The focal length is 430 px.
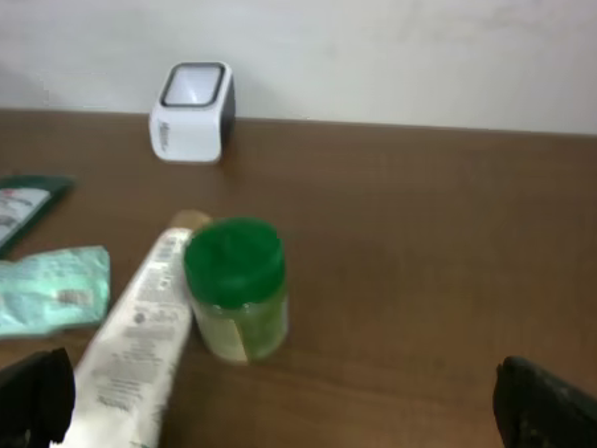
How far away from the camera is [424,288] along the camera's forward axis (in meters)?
0.365

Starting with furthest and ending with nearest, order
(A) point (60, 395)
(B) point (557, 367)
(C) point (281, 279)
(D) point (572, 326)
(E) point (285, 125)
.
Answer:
(E) point (285, 125), (D) point (572, 326), (B) point (557, 367), (C) point (281, 279), (A) point (60, 395)

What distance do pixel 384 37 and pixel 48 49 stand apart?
504 millimetres

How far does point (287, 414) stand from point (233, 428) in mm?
36

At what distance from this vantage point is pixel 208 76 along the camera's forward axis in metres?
0.554

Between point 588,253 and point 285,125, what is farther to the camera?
point 285,125

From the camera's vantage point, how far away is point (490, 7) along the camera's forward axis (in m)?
0.508

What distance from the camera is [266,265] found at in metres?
0.268

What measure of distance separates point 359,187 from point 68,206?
1.086ft

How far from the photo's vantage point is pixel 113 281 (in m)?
0.376

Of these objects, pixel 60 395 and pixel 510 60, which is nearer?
pixel 60 395

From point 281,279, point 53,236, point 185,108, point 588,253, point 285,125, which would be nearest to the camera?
point 281,279

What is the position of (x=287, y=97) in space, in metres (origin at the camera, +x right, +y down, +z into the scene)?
(-0.016, -0.182, 0.617)

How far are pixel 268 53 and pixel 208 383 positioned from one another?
0.449 meters

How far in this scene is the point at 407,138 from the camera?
57.8 cm

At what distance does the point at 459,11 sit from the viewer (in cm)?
51.6

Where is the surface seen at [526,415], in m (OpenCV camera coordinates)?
(0.044, 0.037, 0.085)

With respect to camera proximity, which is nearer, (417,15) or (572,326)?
(572,326)

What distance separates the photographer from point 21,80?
67.6 centimetres

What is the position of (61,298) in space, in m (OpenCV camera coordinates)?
(-0.187, 0.059, 0.327)

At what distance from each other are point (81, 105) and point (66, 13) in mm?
142

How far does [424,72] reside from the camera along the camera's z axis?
56.4cm

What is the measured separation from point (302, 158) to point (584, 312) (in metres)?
0.331
